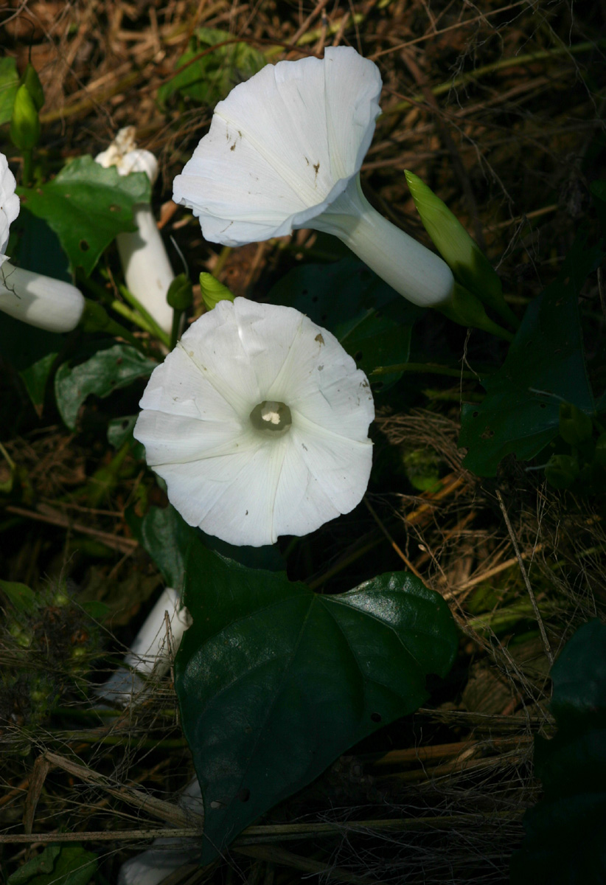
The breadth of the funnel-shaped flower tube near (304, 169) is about 7.1 cm.
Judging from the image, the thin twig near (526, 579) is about 6.1 cm long.
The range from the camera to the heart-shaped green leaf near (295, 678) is 31.3 cm.
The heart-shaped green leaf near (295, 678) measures 9.3 cm across.
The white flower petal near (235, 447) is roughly 7.7 cm across.
